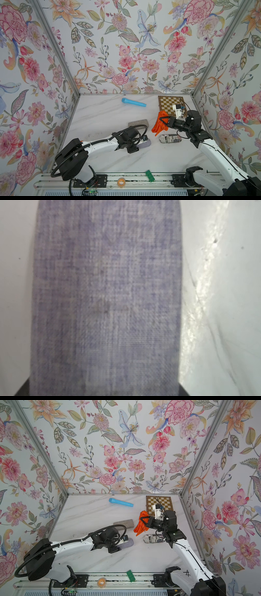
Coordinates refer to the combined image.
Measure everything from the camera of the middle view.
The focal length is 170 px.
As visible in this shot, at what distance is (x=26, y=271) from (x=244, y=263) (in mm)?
135

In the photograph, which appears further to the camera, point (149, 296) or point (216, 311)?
point (216, 311)

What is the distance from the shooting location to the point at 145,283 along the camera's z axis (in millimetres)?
67

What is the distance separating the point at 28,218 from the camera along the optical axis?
101mm

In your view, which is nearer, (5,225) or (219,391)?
(5,225)

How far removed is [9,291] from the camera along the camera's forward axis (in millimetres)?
106

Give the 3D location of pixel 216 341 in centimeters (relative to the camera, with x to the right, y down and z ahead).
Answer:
(5.0, 2.4, 11.9)

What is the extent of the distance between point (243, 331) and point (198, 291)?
34 millimetres

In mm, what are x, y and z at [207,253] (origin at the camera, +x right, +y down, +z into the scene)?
(45, -26, 112)

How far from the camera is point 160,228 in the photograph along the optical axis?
0.222 feet

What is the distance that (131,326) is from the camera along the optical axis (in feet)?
0.223

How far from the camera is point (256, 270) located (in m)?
0.115

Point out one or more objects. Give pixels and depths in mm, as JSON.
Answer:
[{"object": "case", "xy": [105, 278], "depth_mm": 63}]

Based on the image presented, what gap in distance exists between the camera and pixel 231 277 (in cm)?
11.5

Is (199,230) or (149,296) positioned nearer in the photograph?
(149,296)

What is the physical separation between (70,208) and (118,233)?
20 millimetres

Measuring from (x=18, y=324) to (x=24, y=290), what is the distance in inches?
0.88

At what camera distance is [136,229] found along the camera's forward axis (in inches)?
2.53
